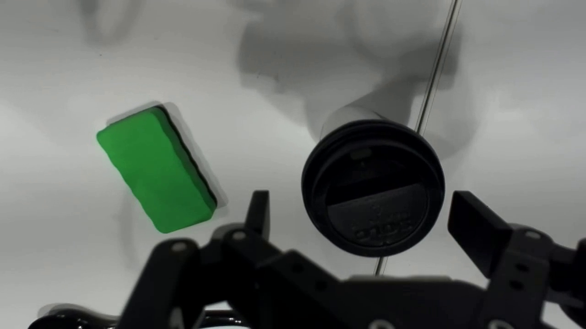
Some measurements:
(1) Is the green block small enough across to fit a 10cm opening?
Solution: Yes
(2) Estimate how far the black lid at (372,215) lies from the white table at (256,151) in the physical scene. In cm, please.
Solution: distance from the white table to the black lid is roughly 13.6cm
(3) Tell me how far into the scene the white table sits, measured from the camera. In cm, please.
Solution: In camera coordinates, the white table has a depth of 28.5cm.
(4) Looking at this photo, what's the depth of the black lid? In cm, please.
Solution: The distance between the lens and the black lid is 17.9cm.
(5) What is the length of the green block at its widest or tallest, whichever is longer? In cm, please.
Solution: The span of the green block along its longest direction is 10.4cm.
